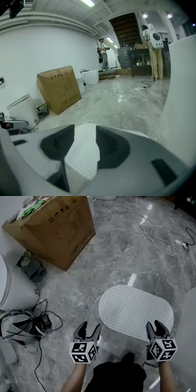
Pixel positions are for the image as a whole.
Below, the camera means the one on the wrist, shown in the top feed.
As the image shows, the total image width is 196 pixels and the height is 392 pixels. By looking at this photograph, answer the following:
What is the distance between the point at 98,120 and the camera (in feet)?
1.80

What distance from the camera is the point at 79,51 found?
70.25 inches

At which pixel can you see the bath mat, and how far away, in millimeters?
(82,151), 294 millimeters

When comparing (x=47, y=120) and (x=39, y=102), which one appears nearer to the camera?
(x=47, y=120)

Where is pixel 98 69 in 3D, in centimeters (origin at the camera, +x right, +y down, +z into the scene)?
(9.3, -158.7, 302.1)

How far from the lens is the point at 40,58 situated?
31.37 inches

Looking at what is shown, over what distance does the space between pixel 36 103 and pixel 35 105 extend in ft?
0.21

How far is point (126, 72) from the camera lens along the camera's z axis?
7.153ft

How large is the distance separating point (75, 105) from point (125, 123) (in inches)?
30.36

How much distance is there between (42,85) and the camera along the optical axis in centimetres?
50.2

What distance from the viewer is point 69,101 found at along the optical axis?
85.5 centimetres

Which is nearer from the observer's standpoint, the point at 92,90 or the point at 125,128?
the point at 125,128

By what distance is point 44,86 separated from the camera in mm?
520

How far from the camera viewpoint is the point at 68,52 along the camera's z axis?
143.0 centimetres

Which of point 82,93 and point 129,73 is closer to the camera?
point 82,93

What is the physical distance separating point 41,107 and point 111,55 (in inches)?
248.34

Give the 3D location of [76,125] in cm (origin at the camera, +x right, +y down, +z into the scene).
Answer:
(-20.3, 27.6, 51.9)

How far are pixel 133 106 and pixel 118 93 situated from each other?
1.237 ft
